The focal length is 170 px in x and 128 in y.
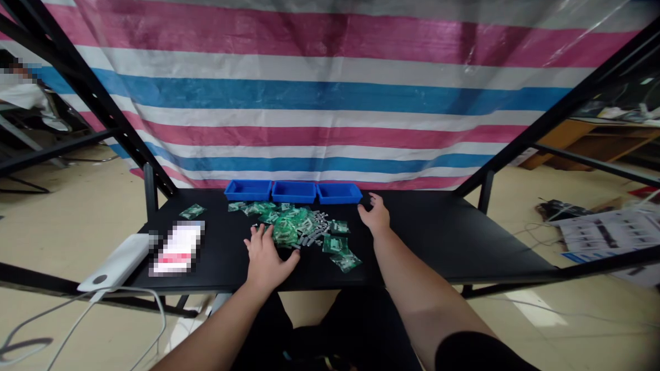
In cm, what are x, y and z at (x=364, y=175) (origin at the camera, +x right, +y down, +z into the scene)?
(12.5, -5.2, 66.6)

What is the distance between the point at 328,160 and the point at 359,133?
0.471 feet

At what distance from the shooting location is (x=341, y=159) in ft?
1.922

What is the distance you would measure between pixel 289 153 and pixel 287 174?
114mm

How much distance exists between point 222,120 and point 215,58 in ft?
0.496

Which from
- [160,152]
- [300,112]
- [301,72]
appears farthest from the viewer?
[160,152]

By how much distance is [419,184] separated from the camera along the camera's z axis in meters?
0.800

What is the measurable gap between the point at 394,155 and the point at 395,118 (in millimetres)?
151

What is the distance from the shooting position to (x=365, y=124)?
0.488 meters

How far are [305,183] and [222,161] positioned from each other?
11.46 inches

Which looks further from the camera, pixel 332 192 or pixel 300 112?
pixel 332 192

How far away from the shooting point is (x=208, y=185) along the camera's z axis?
0.593m

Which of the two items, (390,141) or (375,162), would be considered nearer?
(390,141)

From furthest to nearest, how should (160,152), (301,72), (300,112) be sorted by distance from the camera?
(160,152)
(300,112)
(301,72)

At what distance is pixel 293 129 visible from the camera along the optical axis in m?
0.448

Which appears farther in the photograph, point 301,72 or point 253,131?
point 253,131

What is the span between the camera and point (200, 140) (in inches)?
16.22

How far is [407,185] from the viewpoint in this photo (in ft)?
2.563

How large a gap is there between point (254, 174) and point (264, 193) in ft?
0.330

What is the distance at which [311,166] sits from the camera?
1.918ft

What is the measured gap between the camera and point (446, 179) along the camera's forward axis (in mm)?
793

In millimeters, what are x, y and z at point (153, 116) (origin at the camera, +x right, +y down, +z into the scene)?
(-429, -222, 351)

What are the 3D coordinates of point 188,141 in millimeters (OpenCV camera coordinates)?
(-384, -158, 412)
